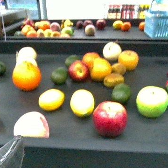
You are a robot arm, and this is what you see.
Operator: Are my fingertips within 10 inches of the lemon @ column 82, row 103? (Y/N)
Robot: N
